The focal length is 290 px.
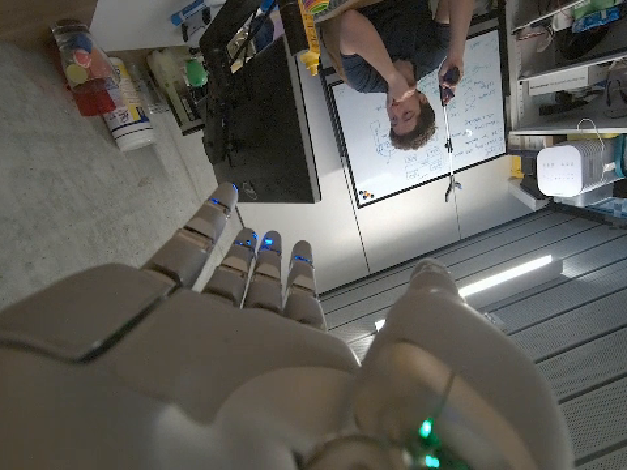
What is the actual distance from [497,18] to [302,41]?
2261 millimetres

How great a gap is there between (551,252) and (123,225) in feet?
8.94

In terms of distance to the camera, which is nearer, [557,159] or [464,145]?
[557,159]

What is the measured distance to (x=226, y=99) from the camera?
0.71 metres

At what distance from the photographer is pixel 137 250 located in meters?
0.81

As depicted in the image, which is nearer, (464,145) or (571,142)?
(571,142)

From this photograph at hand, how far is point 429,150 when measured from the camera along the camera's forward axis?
2079 millimetres

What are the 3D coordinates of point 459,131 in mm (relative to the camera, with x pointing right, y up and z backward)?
(1088, 713, -2146)

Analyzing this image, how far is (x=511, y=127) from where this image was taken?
2.26 meters

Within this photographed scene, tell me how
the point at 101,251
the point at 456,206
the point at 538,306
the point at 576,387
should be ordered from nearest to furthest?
the point at 101,251, the point at 576,387, the point at 538,306, the point at 456,206

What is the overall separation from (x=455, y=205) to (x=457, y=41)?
5.251 feet

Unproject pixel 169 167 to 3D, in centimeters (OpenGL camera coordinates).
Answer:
(-59.9, 25.7, -122.7)

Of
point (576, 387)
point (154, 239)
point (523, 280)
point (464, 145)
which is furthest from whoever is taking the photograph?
point (464, 145)

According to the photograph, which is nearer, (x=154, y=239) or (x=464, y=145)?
(x=154, y=239)

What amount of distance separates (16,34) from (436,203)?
97.46 inches

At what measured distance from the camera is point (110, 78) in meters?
0.67

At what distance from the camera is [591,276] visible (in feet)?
6.07

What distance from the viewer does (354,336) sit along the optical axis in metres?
1.98

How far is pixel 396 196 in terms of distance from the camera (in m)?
2.37

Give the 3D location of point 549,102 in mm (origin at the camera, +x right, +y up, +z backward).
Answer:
(1814, 939, -2198)

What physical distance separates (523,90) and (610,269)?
51.91 inches

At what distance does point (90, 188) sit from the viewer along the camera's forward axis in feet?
2.31

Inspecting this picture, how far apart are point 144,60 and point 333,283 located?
1.98 m
